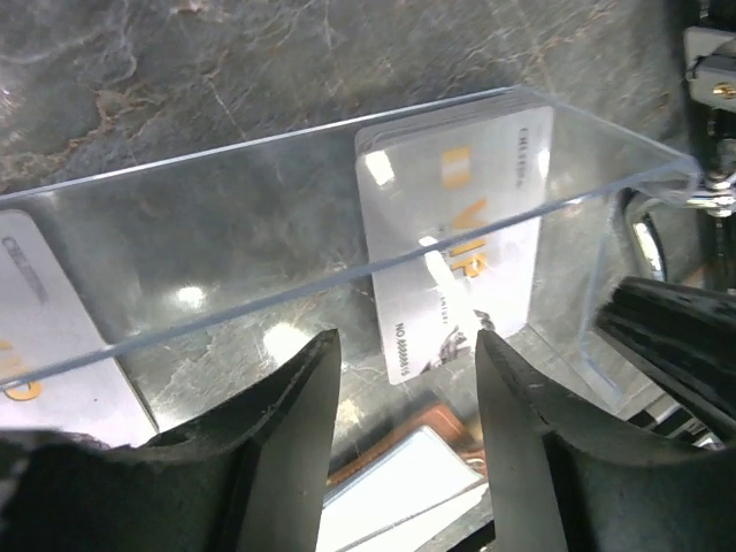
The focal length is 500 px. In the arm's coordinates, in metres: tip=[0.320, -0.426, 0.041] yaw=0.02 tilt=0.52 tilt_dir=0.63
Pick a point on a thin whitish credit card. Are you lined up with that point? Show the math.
Thin whitish credit card: pixel (5, 321)
Going straight down, the gripper lands at: (375, 295)
Gap right in the image ≈ -0.098 m
Gap up in the image ≈ 0.021 m, after correcting for the viewing angle (in raw pixels, the point is below the landing spot)
Image right, in the arm's axes = (cos(yaw), sin(yaw)) = (cos(0.02), sin(0.02)) = (1.000, 0.020)
Image up, in the arm's axes = (-sin(yaw), cos(yaw)) = (-0.020, 1.000)
Move = gap right × image right + gap up × image up = -0.098 × (1.000, 0.020) + 0.021 × (-0.020, 1.000) = (-0.098, 0.019) m
Target = tip + move = (0.320, -0.426) + (-0.098, 0.019) = (0.222, -0.407) m
Distance to move = √((-0.098)² + 0.019²) = 0.100 m
Lined up (within 0.02 m)? 0.100 ≥ 0.02, so no
